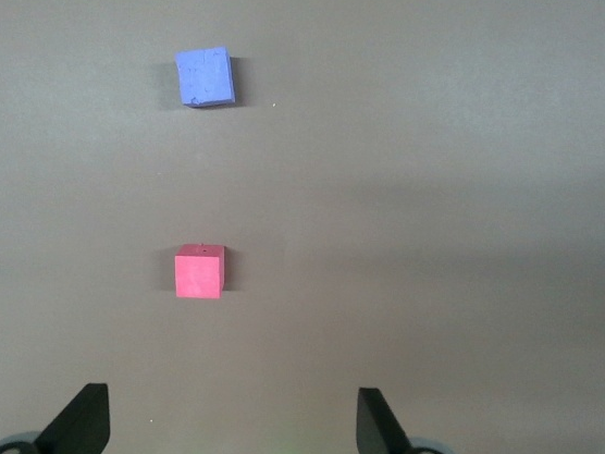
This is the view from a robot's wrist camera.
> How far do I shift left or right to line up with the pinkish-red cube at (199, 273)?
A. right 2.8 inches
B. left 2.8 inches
B
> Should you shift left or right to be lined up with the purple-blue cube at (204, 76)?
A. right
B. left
B
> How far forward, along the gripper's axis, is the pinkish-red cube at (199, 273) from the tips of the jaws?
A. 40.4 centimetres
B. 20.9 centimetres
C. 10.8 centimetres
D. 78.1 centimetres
A
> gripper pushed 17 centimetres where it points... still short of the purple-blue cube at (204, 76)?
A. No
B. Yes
B
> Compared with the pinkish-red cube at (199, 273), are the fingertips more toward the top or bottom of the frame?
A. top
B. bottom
B
